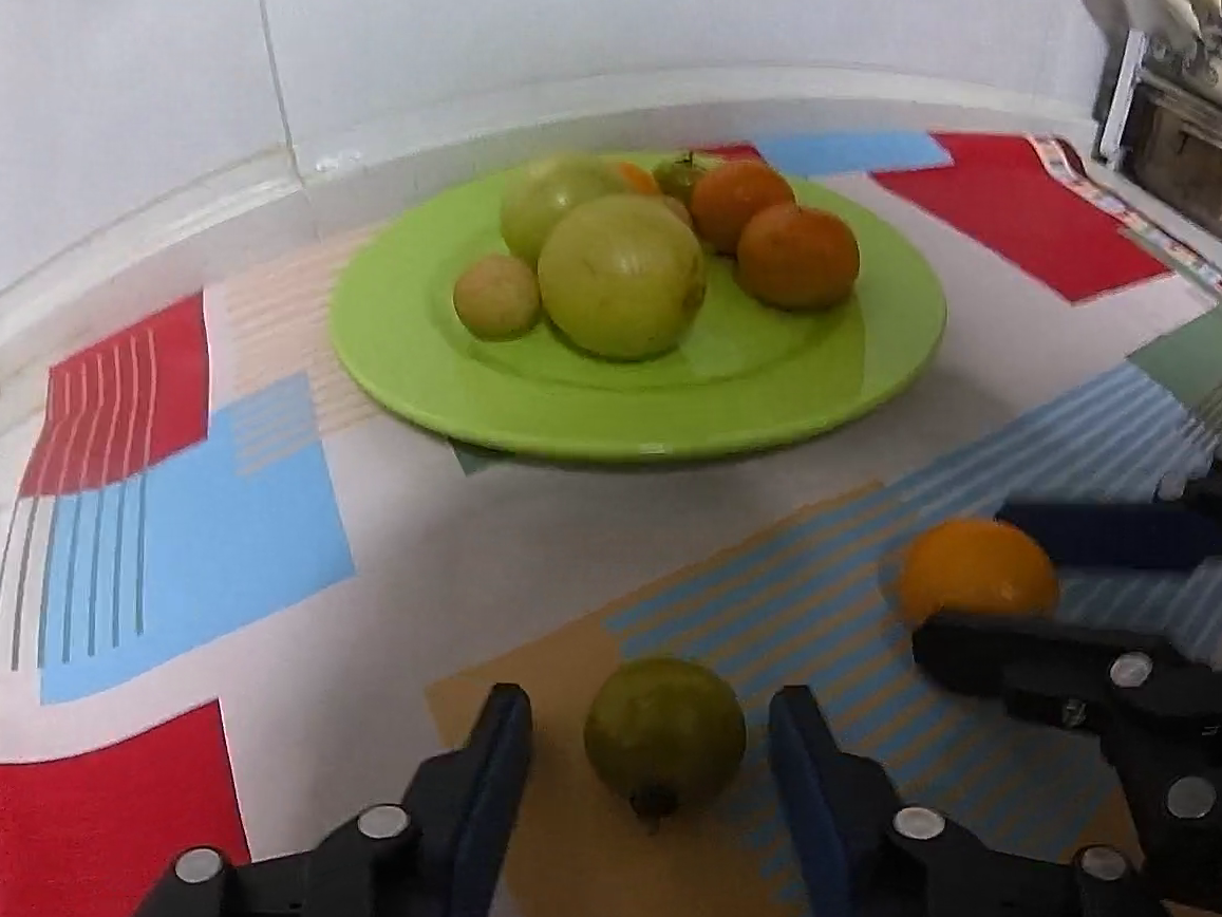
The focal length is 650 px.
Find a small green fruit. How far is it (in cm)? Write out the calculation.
Location: (665, 741)
Edges: (606, 678), (725, 789)
Apparent size = √((725 − 606)² + (789 − 678)²) = 163 px
Physical size ≈ 2.8 cm
Distance from the camera = focal length × physical size / apparent size = 650 × 2.8 / 163 = 11.2 cm
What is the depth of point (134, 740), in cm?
11.5
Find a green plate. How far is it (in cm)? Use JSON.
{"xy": [806, 411], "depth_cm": 16.1}
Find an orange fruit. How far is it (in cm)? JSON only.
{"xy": [980, 569], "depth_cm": 11.6}
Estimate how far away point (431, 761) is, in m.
0.092
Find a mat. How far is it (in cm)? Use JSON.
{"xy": [214, 538], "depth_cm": 15.6}
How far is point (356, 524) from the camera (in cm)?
15.9
